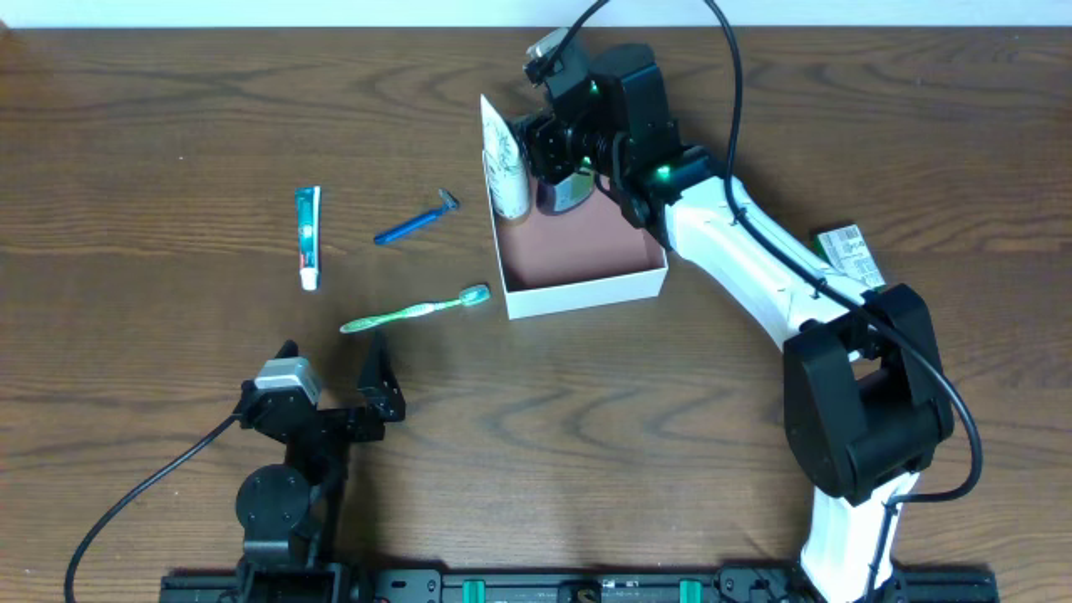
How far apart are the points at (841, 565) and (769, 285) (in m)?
0.257
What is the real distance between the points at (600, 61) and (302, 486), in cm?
43.3
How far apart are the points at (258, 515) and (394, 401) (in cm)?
16.8
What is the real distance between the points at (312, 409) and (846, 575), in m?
0.483
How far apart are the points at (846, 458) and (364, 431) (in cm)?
42.3
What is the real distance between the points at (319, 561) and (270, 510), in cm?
7.8
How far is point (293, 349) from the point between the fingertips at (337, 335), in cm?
4.8
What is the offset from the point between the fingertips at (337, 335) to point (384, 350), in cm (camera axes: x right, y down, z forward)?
5.0, 1.4, -1.5
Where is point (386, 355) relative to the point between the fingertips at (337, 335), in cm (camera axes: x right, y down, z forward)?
5.2, 1.9, -1.6
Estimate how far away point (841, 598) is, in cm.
65.2
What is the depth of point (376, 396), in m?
0.704
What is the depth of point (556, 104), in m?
0.768
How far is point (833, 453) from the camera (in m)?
0.490
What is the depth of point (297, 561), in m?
0.622
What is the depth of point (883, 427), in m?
0.501
